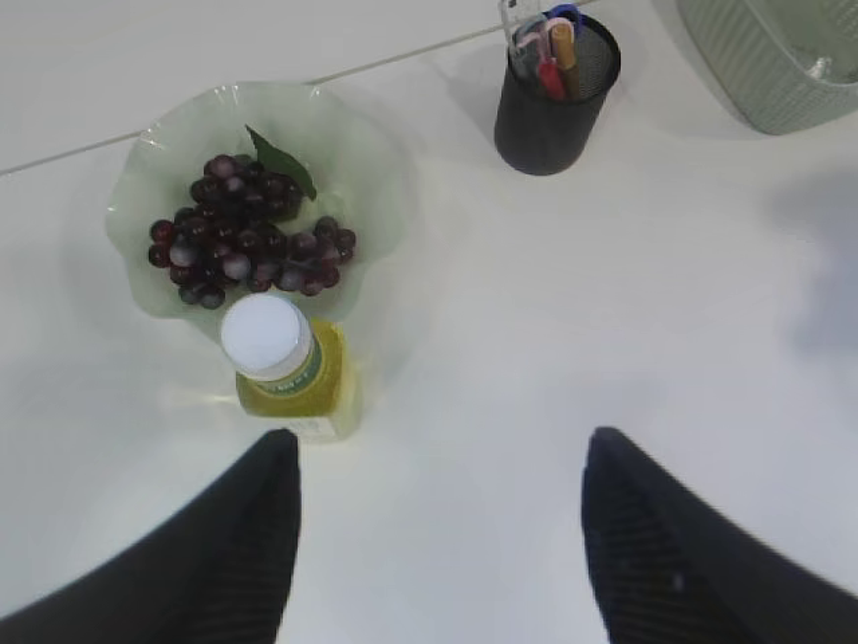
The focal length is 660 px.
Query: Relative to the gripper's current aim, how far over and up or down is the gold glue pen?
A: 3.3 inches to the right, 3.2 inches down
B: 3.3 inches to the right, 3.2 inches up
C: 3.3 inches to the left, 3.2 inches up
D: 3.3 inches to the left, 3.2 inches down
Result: B
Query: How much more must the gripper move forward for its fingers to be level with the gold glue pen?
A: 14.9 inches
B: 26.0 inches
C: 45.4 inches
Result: A
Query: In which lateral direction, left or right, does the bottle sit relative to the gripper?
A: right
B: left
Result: B
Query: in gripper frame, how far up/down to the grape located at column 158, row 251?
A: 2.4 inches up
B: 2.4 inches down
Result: B
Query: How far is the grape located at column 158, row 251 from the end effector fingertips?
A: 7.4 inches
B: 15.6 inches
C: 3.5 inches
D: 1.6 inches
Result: B
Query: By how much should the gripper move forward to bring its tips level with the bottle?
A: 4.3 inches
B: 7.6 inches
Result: B
